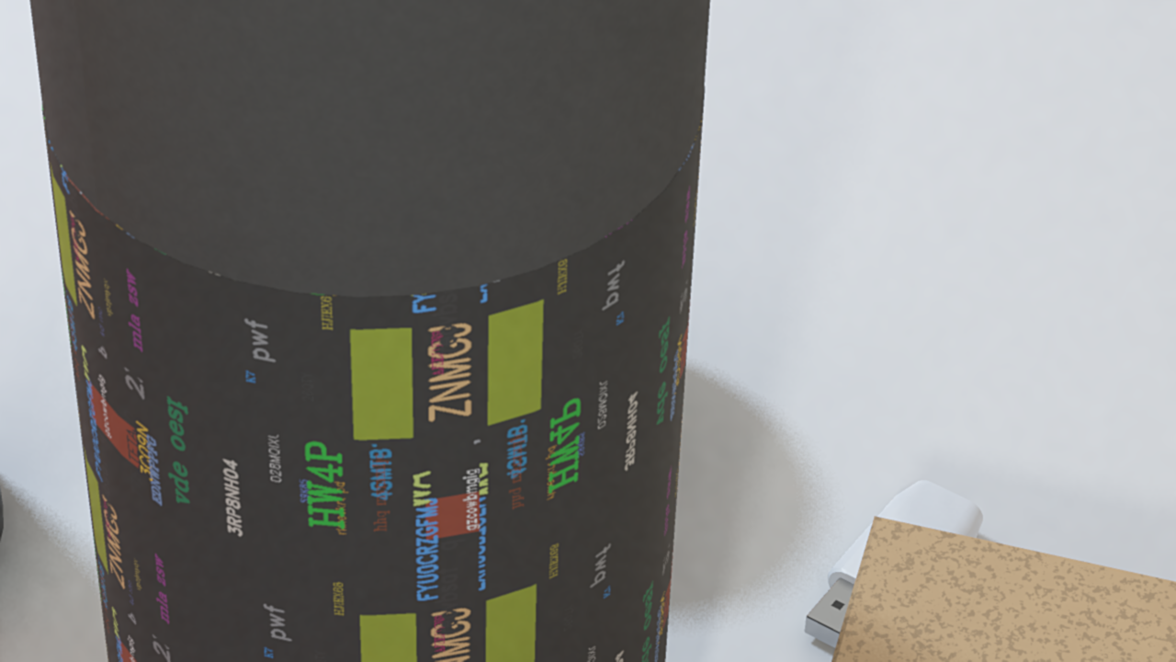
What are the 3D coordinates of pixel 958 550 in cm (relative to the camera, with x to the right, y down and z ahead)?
(5.9, 3.5, 46.6)

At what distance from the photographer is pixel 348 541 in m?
0.39

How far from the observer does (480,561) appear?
39.3 centimetres

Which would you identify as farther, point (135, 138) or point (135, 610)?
point (135, 610)

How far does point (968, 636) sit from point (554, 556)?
8.4cm

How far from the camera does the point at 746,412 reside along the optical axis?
1.873ft

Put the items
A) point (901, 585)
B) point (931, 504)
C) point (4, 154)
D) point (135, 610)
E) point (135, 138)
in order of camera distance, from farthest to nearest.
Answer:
point (4, 154), point (931, 504), point (901, 585), point (135, 610), point (135, 138)

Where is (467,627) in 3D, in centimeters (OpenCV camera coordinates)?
(-1.7, 4.1, 40.1)

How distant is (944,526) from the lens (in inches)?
21.18

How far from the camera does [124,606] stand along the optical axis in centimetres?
42.3

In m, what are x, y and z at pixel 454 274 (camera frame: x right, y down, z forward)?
(-0.016, -0.007, 0.358)

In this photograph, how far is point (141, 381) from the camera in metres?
0.38

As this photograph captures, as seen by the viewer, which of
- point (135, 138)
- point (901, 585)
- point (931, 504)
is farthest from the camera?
point (931, 504)

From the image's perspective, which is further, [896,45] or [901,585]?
[896,45]

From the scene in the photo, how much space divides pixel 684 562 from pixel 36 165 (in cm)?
17.6

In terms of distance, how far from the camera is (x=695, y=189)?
1.283 feet

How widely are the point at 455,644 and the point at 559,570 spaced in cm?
1.8

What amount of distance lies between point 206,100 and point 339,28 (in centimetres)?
2.1

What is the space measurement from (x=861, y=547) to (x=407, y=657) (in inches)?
5.96

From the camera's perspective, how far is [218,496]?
0.39 meters

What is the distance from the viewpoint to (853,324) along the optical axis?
59.1cm

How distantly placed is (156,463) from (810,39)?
0.31 m
